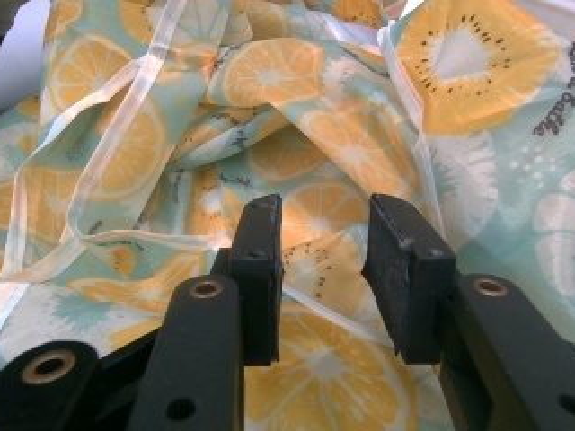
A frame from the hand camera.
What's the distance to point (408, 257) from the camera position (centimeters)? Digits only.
7.5

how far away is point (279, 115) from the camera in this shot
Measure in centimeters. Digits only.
17.1

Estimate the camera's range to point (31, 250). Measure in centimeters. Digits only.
18.1

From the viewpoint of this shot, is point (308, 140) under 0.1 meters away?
No

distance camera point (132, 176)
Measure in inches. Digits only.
7.3

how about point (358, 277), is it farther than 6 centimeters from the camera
Yes

